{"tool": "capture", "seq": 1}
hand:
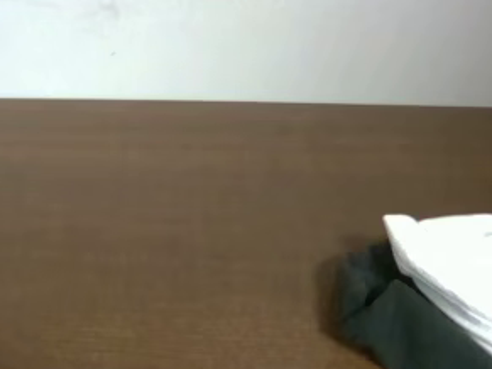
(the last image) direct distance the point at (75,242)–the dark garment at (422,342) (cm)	23
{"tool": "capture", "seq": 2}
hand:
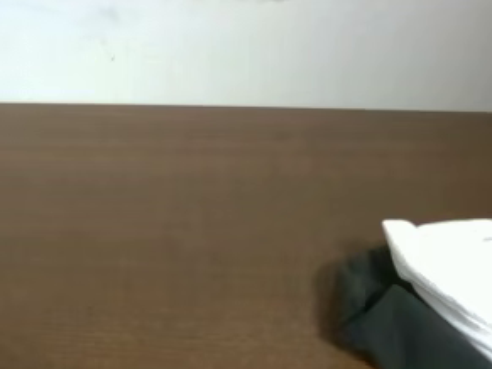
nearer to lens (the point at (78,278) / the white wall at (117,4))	point at (78,278)
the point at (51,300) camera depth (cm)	34
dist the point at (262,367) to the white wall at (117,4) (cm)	41
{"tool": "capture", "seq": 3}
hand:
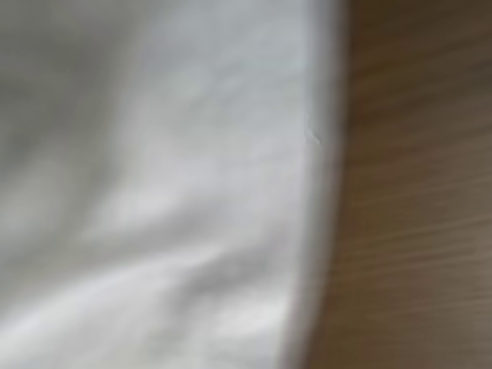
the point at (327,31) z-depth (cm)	12
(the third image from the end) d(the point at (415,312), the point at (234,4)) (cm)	37
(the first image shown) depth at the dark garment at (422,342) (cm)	32
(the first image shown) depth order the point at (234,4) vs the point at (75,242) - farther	point at (234,4)
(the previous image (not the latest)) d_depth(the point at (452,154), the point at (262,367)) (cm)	25
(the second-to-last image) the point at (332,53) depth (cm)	61
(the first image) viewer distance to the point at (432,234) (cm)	39
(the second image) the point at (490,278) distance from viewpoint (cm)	37
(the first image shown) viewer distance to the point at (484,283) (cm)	36
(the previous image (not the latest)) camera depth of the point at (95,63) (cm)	59
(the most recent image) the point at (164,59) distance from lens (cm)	12
